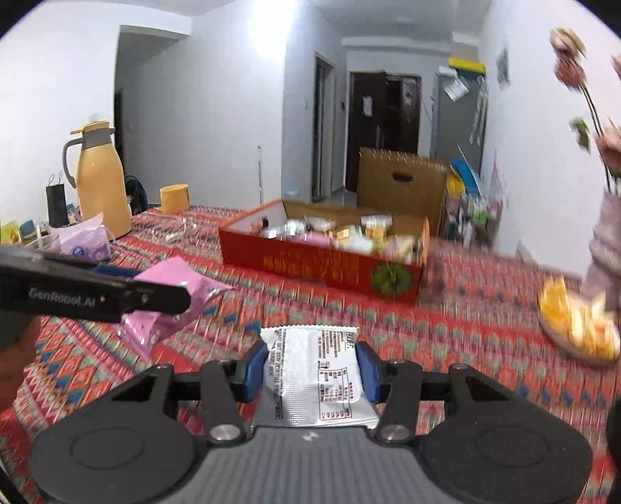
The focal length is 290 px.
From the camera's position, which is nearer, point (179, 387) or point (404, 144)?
point (179, 387)

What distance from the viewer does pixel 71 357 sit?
26.0cm

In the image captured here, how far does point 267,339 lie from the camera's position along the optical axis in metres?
0.144

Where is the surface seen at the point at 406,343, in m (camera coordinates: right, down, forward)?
(0.111, 0.076, 0.324)

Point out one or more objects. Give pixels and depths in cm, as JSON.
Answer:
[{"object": "purple tissue pack", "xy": [85, 242], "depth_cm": 45.8}, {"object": "yellow cup", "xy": [175, 199], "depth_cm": 79.7}, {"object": "white snack packet", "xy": [316, 372], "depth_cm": 12.6}, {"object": "yellow thermos", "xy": [101, 182], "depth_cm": 53.9}, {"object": "pink packet", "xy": [170, 275], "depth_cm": 20.0}]

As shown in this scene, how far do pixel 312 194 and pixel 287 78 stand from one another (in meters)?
1.696

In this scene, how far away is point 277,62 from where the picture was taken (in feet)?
7.477

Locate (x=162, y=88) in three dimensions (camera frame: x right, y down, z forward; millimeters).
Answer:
(-1985, -2544, 2812)

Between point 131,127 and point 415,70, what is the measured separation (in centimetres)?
449.0

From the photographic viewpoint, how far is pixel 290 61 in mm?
2363

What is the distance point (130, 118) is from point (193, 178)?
170.6 cm

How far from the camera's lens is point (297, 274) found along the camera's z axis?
0.443m

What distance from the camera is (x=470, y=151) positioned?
2.425 m

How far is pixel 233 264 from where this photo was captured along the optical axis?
48.6 cm

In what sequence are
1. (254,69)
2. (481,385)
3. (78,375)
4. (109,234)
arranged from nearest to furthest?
(481,385), (78,375), (109,234), (254,69)

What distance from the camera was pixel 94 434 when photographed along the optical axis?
4.3cm

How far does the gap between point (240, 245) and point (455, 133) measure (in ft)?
9.510

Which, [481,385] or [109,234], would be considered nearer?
[481,385]
